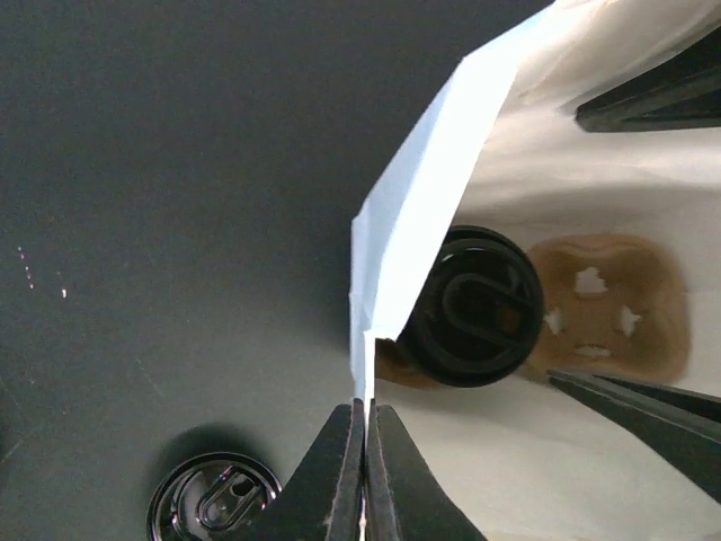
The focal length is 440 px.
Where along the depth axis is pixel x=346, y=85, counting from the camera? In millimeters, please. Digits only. 355
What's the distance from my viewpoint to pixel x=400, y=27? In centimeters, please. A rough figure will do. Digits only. 37
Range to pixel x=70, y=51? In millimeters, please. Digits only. 312
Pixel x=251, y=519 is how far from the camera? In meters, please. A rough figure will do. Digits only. 0.30
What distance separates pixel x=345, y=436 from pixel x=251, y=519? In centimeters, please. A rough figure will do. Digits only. 28
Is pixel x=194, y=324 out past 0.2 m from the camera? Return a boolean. true
